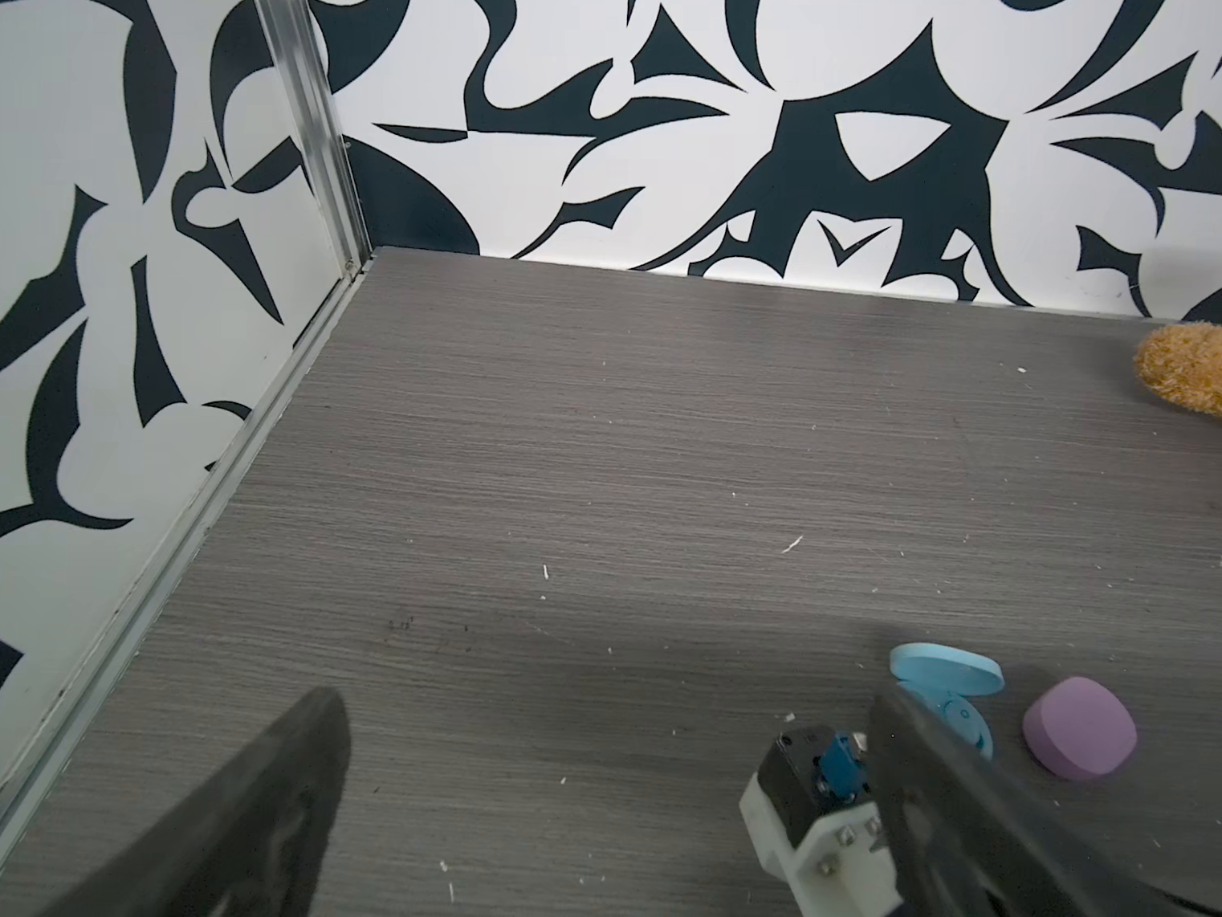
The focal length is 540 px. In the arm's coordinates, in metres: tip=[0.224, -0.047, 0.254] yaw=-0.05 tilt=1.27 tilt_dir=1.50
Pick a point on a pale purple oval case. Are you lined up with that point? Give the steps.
Pale purple oval case: at (1081, 731)
Spot straight below the gripper: (562, 904)
Offset right in the image ≈ 0.293 m
Offset up in the image ≈ 0.070 m
Image right, in the arm's axes = (cos(yaw), sin(yaw)) = (cos(-0.05), sin(-0.05)) = (0.999, -0.050)
Image up, in the arm's axes = (-sin(yaw), cos(yaw)) = (0.050, 0.999)
Move = offset right × image right + offset up × image up = 0.293 × (0.999, -0.050) + 0.070 × (0.050, 0.999) = (0.296, 0.055) m
Goal = tip + move = (0.224, -0.047) + (0.296, 0.055) = (0.520, 0.008) m
Length of the move = √(0.296² + 0.055²) = 0.301 m
Lined up (within 0.02 m)? 0.301 ≥ 0.02, so no
